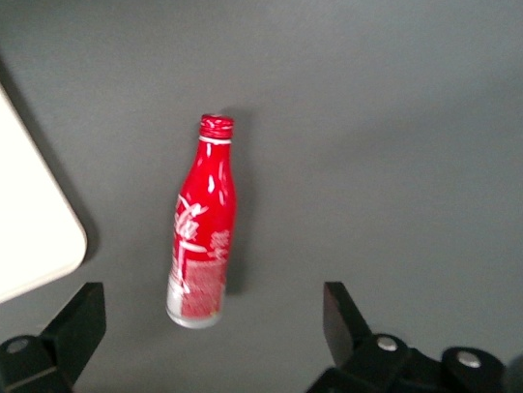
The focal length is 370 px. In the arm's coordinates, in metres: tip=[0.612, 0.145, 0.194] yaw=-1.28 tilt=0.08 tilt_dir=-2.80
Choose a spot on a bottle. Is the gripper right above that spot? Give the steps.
Bottle: at (206, 198)
Going straight down, the gripper lands at: (221, 189)
Offset right in the image ≈ -0.012 m
Offset up in the image ≈ -0.007 m
Image right, in the arm's axes = (cos(yaw), sin(yaw)) = (cos(-1.28), sin(-1.28)) = (0.287, -0.958)
Image up, in the arm's axes = (-sin(yaw), cos(yaw)) = (0.958, 0.287)
Move = offset right × image right + offset up × image up = -0.012 × (0.287, -0.958) + (-0.007) × (0.958, 0.287) = (-0.010, 0.009) m
New position = tip + move = (0.612, 0.145) + (-0.010, 0.009) = (0.602, 0.154) m
Length of the move = √((-0.010)² + 0.009²) = 0.013 m
Lined up (within 0.02 m)? 0.013 < 0.02, so yes
